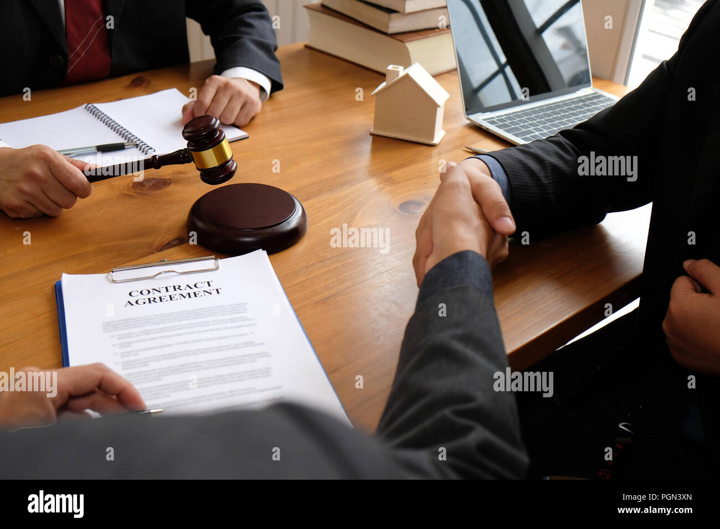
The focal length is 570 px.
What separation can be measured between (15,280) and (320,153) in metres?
0.62

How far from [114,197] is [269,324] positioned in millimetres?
478

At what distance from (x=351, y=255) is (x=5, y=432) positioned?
0.63m

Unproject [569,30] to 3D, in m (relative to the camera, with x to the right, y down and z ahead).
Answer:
(0.55, -0.61, 1.49)

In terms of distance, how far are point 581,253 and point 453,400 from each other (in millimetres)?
555

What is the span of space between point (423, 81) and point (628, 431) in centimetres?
80

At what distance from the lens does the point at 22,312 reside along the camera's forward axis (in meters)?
0.75

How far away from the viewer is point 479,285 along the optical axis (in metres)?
0.63

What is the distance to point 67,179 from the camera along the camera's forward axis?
92cm

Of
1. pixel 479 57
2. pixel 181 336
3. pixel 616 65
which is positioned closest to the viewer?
pixel 181 336

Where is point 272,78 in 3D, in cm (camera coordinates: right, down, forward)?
(-22, -47, 143)

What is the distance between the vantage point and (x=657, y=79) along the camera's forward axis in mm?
1003

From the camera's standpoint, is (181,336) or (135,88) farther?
(135,88)

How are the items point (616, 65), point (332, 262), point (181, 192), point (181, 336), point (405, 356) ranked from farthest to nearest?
point (616, 65) → point (181, 192) → point (332, 262) → point (181, 336) → point (405, 356)

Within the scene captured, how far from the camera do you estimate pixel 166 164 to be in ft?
3.31

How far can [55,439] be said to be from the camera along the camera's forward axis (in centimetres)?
30

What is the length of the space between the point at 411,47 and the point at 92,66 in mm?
829

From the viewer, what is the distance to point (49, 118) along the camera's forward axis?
1244 mm

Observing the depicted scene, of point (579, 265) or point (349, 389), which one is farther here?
point (579, 265)

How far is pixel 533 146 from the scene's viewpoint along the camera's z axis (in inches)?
40.7

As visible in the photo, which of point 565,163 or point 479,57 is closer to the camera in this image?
point 565,163

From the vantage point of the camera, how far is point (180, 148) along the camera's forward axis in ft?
3.74

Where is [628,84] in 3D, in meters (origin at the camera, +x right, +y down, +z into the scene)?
(0.80, -0.54, 1.70)
